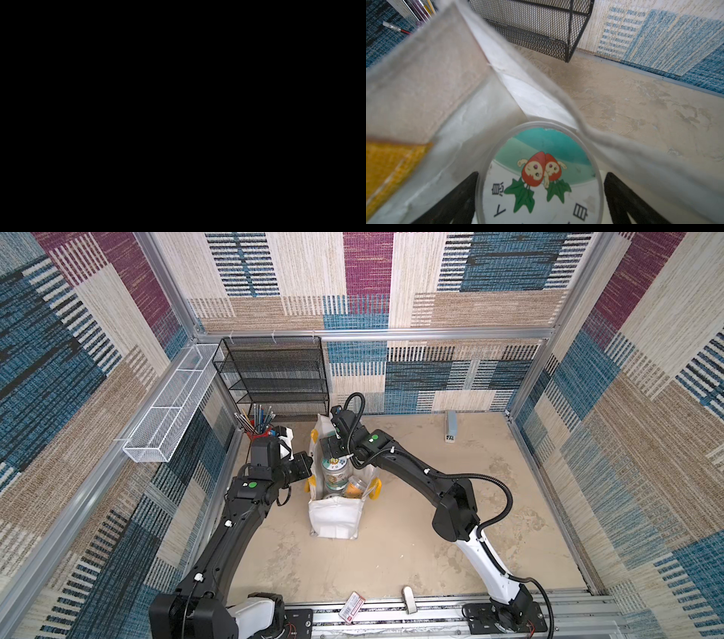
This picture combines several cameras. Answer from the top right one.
The depth of the canvas bag at (424, 77) is 6 centimetres.
The canvas bag at (424, 77) lies to the gripper's left.
To face the canvas bag at (424, 77) head-on, the arm should shift in its camera frame up.
